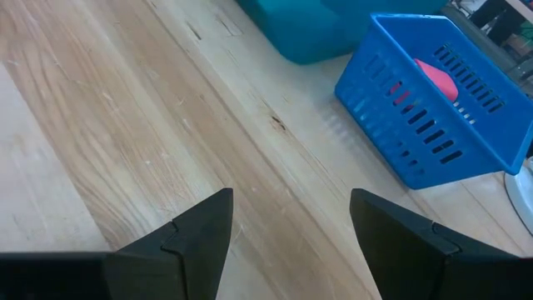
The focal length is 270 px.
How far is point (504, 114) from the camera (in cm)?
23.1
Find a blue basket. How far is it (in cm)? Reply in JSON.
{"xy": [445, 141], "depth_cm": 14.9}
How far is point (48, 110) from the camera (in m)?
0.105
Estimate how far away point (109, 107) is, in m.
0.117
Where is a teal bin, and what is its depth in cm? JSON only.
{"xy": [313, 28], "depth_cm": 17.5}
